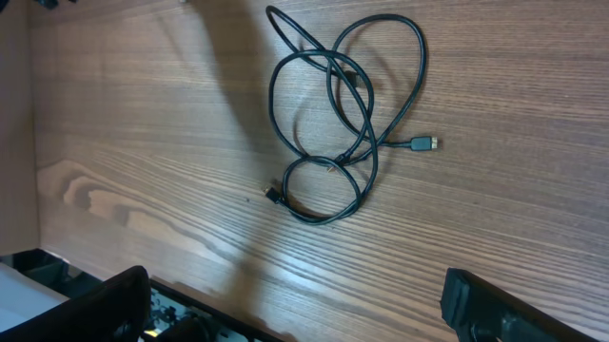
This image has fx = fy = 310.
Give the 3D distance separating the spot at (361, 52) and the spot at (531, 49).
A. 9 cm B. 16 cm C. 5 cm
B. 16 cm
In this photo, does the spot at (250, 151) lie less than 19 cm from the point the shot was taken from?
A. Yes B. No
B. No
How far from the camera would you say the spot at (579, 71) is?
A. 15 cm B. 27 cm
B. 27 cm
I want to know how far the spot at (438, 28) is from the camera.
A. 32 cm B. 333 cm C. 69 cm D. 152 cm
A. 32 cm
